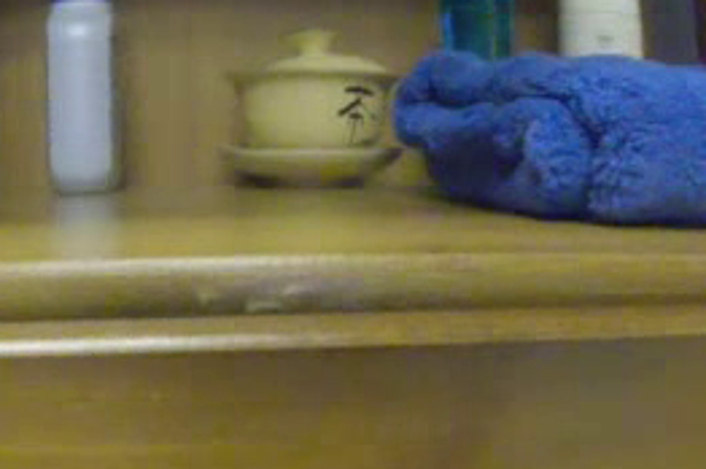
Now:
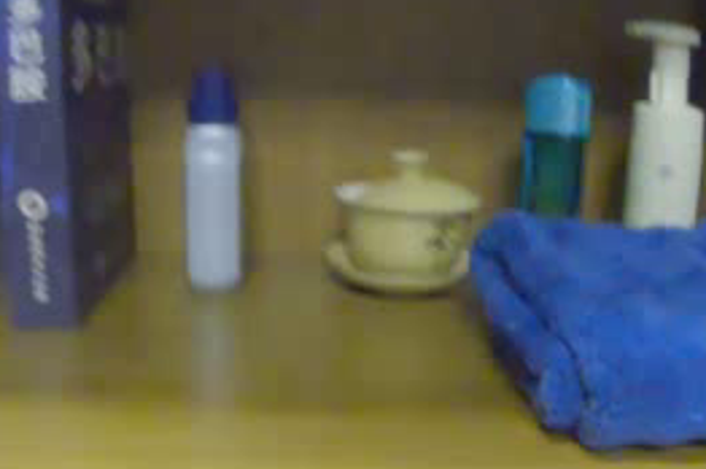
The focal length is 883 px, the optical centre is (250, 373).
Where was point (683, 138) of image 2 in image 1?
[618, 7]
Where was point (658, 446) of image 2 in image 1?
[699, 226]
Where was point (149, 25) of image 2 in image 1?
out of view
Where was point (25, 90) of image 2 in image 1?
out of view
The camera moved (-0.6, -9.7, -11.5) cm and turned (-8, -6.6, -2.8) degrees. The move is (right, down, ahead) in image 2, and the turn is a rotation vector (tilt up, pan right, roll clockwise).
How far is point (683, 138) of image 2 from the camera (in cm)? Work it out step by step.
Match in image 1: (618, 7)
Lens distortion: too large to triangulate
Depth by eye: about 44.0 cm
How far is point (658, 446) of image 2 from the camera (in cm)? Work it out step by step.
Match in image 1: (699, 226)
Lens distortion: too large to triangulate
Depth by eye: about 30.2 cm
